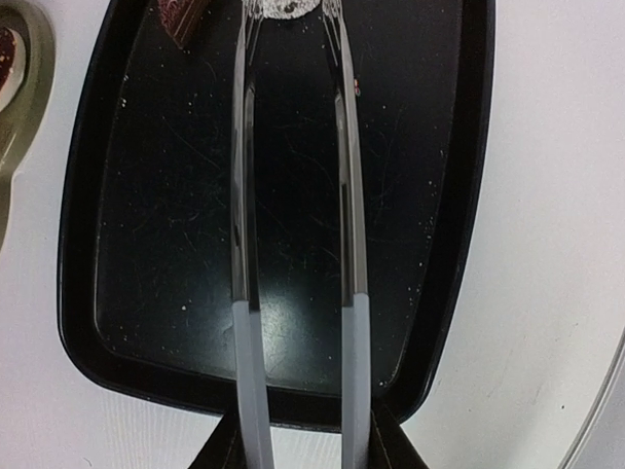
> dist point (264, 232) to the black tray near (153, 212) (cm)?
About 7.0 cm, straight-line.
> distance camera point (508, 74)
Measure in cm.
Estimated at 20.5 cm.
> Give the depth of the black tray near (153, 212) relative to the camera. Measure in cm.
Close to 20.1 cm.
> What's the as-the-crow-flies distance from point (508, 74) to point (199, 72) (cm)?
approx 20.8 cm
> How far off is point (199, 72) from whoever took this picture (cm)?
Point (199, 72) sits about 19.4 cm away.
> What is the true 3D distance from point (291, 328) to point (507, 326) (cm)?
About 15.5 cm apart.
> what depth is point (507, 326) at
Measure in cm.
It's about 22.4 cm away.
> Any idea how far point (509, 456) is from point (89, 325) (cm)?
roughly 35.7 cm
